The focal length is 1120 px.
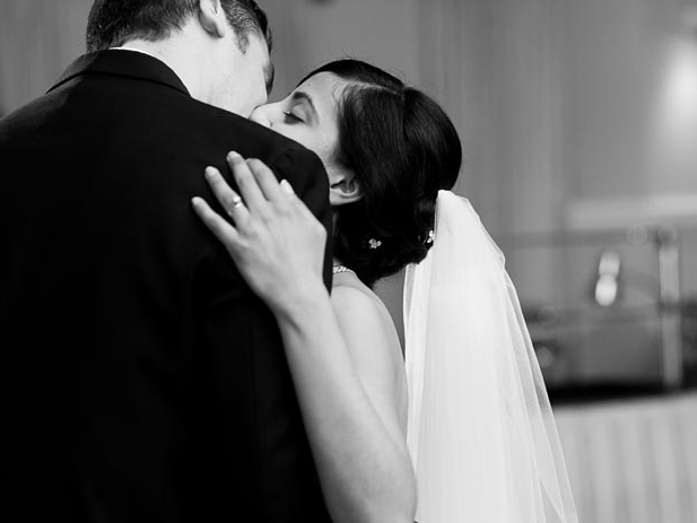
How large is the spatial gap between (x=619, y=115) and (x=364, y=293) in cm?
756

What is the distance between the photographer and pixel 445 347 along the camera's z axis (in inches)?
81.4

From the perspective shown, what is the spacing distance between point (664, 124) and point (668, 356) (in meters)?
2.12

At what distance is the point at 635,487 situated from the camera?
13.7ft

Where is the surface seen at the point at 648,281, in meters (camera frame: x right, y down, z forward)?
(2.25, 0.15, 8.40)

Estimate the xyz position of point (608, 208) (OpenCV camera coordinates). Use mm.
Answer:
(2007, -410, 8652)

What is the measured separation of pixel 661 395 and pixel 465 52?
4368mm

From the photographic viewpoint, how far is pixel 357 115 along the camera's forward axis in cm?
175

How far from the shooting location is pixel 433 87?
9141 mm

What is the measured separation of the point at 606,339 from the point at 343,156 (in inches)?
280

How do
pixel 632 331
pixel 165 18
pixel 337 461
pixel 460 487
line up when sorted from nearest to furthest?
pixel 337 461 < pixel 165 18 < pixel 460 487 < pixel 632 331

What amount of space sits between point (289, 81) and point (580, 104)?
2278mm

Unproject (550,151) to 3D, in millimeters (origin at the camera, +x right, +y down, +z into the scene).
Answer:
(1581, -857, 8765)

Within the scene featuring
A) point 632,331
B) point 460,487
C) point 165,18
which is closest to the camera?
point 165,18

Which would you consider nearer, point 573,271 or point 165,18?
point 165,18

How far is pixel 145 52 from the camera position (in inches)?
54.8

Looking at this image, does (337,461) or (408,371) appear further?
(408,371)

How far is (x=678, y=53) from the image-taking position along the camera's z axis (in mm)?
8764

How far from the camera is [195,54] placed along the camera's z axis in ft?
4.64

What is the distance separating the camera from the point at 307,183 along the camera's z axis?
127 cm

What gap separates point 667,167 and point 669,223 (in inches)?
17.6

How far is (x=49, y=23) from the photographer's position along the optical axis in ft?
27.8

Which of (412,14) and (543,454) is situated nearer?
(543,454)
